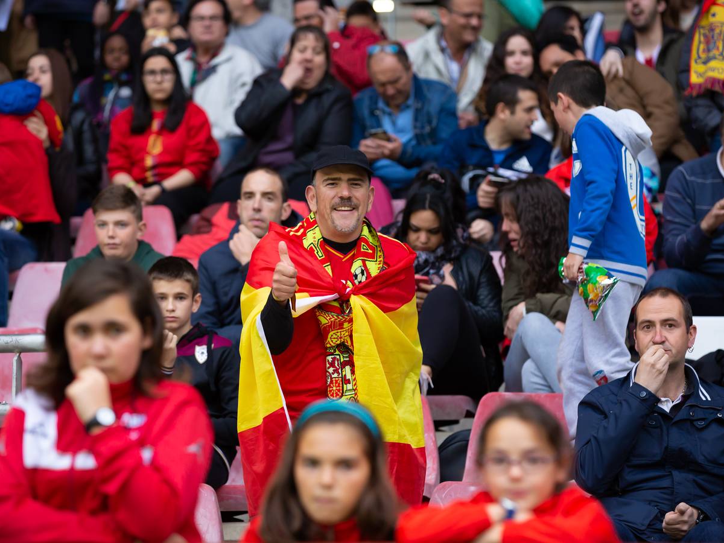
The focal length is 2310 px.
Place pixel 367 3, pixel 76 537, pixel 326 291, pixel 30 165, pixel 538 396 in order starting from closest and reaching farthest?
pixel 76 537
pixel 326 291
pixel 538 396
pixel 30 165
pixel 367 3

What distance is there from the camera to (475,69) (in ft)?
54.8

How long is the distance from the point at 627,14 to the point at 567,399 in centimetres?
751

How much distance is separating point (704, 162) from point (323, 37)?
133 inches

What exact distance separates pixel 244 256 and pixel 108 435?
20.9 feet

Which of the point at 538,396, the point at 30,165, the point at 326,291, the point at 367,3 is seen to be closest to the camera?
the point at 326,291

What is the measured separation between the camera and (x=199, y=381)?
975cm

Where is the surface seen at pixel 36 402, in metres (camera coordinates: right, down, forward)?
(-0.78, 0.32, 5.56)

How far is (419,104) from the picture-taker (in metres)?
15.3

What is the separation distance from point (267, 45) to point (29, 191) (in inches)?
168

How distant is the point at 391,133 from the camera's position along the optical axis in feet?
49.7

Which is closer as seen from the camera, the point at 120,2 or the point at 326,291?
the point at 326,291

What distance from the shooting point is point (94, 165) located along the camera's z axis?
15.4 m

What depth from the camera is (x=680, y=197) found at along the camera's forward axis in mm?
12471

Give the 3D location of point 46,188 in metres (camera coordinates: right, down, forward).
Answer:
(-1.86, -0.49, 13.61)

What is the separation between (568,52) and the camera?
15.2m

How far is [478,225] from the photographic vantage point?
1321 cm

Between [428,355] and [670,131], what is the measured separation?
4392 millimetres

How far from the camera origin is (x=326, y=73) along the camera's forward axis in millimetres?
15061

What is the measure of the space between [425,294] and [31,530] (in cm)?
641

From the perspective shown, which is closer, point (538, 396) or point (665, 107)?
point (538, 396)

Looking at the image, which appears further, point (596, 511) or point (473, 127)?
point (473, 127)

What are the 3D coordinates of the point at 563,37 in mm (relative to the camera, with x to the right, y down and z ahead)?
(1350, -1563, 15469)
